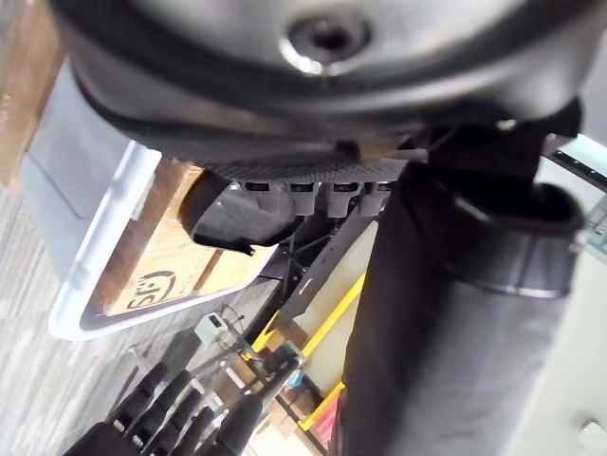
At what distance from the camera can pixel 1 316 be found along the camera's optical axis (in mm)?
850

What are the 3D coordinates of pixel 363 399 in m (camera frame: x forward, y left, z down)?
(0.065, -0.011, 0.035)

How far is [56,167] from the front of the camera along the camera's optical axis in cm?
41.5

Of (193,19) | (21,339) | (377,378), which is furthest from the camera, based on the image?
(21,339)

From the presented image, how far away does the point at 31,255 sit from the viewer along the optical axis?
0.82 meters

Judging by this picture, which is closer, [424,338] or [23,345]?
[424,338]

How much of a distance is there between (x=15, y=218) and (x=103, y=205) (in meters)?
0.67

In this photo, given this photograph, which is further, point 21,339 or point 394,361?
point 21,339

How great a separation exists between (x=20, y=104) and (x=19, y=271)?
1.932ft

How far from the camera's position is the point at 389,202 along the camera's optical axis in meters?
0.06

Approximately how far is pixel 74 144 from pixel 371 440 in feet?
1.65

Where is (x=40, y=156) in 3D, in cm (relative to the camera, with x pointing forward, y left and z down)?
(45.3, 44.7, -14.3)

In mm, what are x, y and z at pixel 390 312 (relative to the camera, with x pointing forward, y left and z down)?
(57, -15, 14)

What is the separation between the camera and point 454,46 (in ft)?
0.13

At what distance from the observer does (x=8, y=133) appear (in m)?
0.50

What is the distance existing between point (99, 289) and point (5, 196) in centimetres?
53.7

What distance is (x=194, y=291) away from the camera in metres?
0.57

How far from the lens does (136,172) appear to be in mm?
316

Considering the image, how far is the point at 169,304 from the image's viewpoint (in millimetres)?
537

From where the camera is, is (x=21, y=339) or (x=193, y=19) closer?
(x=193, y=19)

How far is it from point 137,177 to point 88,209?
90 millimetres

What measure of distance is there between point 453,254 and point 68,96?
1.832ft

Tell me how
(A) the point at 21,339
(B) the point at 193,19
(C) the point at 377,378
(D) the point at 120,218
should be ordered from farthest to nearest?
(A) the point at 21,339
(D) the point at 120,218
(C) the point at 377,378
(B) the point at 193,19
